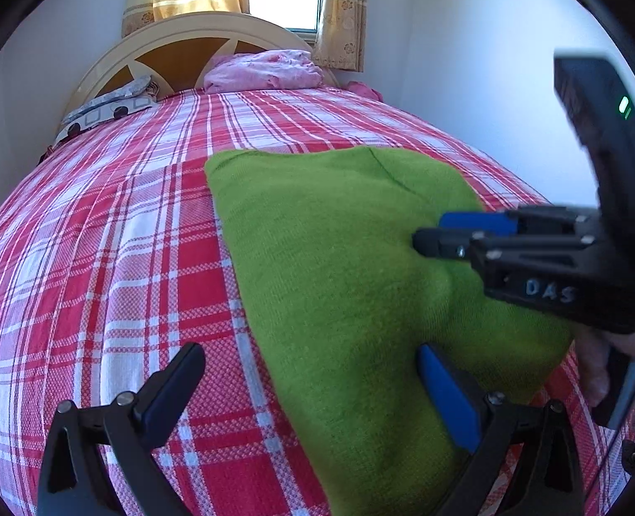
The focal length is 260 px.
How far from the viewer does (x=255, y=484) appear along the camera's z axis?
0.246 ft

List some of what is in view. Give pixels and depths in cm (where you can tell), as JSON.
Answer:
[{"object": "headboard", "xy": [183, 36]}, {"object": "patterned pillow", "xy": [104, 108]}, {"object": "curtained window", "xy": [286, 7]}, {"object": "green knitted garment", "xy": [348, 277], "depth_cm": 11.9}]

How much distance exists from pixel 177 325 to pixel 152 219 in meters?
0.131

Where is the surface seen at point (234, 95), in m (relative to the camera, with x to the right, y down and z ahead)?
(-0.310, -0.629, 0.793)

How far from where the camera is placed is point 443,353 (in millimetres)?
92

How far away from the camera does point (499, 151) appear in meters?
1.084

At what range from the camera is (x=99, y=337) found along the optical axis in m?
0.117

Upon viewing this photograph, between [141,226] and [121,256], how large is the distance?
0.040 m

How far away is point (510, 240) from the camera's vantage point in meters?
0.081

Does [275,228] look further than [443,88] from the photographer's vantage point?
No

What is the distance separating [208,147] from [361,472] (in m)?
0.412

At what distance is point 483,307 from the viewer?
0.124m

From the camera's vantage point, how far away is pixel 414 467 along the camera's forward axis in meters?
0.072

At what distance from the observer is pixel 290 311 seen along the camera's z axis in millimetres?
113

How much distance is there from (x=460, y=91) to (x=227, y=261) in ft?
5.768

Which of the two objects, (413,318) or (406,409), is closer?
(406,409)

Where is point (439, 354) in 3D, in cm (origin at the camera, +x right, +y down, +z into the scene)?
(5.2, 4.0, 9.2)

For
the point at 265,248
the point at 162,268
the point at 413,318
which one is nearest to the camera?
the point at 413,318
